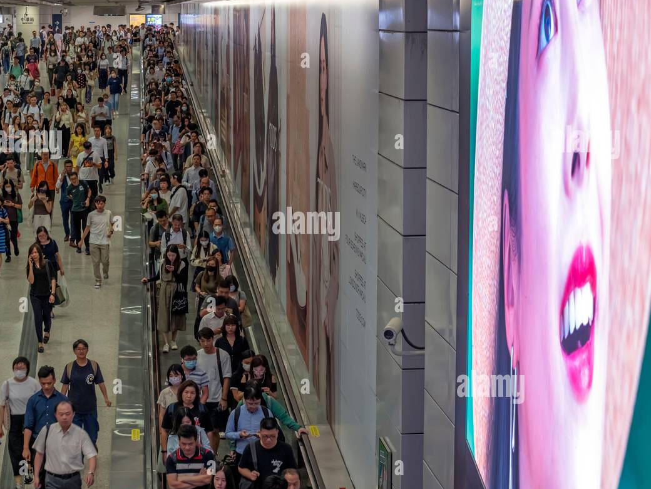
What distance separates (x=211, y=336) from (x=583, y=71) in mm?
6779

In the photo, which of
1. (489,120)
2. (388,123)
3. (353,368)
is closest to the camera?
(489,120)

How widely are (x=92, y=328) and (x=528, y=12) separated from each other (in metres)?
10.2

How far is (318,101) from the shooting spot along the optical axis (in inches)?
437

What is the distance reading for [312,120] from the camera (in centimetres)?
1150

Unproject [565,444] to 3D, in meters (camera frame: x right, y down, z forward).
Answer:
(0.84, 0.70, 3.78)

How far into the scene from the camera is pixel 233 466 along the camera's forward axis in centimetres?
844

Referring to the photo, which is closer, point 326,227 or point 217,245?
point 326,227

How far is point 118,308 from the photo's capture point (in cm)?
1460

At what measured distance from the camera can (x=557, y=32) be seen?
3.88 meters

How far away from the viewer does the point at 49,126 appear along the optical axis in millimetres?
25146

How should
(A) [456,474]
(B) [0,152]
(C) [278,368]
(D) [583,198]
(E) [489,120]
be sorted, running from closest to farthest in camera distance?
(D) [583,198]
(E) [489,120]
(A) [456,474]
(C) [278,368]
(B) [0,152]

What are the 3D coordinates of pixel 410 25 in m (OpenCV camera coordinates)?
(0.55, -1.42, 7.03)

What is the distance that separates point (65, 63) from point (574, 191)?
3075 cm

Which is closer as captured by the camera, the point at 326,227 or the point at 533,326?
the point at 533,326

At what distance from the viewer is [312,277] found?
1167cm

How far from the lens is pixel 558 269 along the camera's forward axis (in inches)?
152

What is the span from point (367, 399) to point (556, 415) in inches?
198

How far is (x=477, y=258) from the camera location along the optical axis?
5154mm

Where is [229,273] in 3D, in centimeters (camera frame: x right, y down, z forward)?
(-114, 34, 1277)

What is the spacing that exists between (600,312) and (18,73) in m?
36.6

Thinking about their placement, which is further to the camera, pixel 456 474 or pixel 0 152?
pixel 0 152

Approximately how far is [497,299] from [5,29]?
219 ft
